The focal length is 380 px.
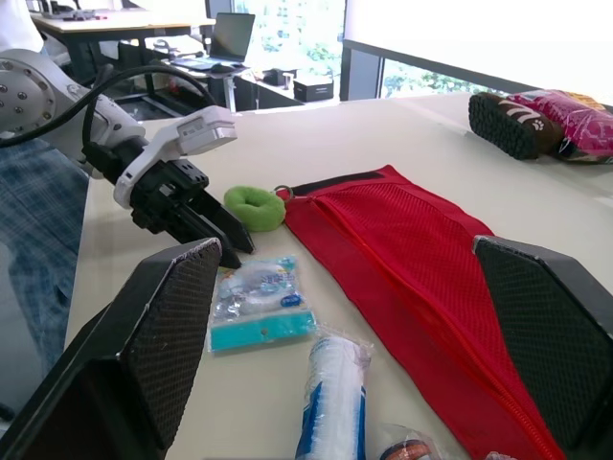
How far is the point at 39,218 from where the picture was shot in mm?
554

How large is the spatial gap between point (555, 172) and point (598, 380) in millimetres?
552

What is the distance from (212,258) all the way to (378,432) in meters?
0.173

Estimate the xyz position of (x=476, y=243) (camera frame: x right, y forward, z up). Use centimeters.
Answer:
(4.6, 10.3, -0.3)

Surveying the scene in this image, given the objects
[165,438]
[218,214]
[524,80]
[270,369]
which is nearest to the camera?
[165,438]

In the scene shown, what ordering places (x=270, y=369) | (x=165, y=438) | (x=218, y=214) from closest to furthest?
(x=165, y=438)
(x=270, y=369)
(x=218, y=214)

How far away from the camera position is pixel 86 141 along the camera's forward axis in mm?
308

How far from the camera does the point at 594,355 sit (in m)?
0.061

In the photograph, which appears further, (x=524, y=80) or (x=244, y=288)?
(x=524, y=80)

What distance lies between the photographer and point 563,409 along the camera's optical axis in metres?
0.068

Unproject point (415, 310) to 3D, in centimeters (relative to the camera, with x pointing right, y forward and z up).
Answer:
(8.1, 28.4, -5.9)

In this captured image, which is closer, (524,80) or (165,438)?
(165,438)

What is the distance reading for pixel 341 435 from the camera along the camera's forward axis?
0.193 metres

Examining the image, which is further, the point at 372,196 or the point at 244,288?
the point at 372,196

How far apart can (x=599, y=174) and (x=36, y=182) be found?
80.3 cm

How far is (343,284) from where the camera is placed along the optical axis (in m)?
0.313

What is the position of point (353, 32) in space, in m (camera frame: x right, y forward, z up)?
(0.165, 1.355, 0.723)

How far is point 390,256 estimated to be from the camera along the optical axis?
1.091 feet

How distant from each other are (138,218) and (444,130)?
52.8cm

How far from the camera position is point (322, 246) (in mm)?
355

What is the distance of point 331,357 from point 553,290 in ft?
0.560

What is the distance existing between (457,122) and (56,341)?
2.576 feet

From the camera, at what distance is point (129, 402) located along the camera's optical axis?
0.060 meters
